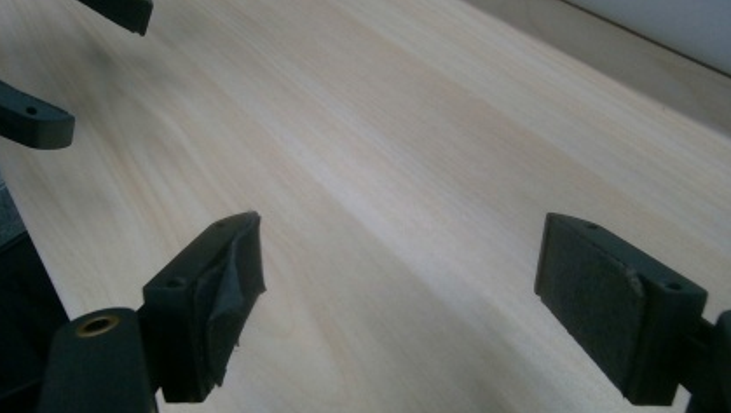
Prompt: Going by depth from the camera, is the spot at (65, 227) the nearer one relative to the spot at (363, 331)? True or false?
Response: False

Prompt: Of the spot at (543, 293) and the spot at (290, 253), which sits deeper in the scene?
Response: spot at (290, 253)

Prompt: At what distance from the camera does the spot at (717, 201) appear, in millimetres? Leave out the unit.
Response: 140

Prompt: How distant is the spot at (363, 331) from the spot at (717, 201), in millimetres? Leave out the unit.
Response: 139

Prompt: Let me know the depth of the spot at (546, 351). Measure in millimetres. Leave out the unit.
Response: 125

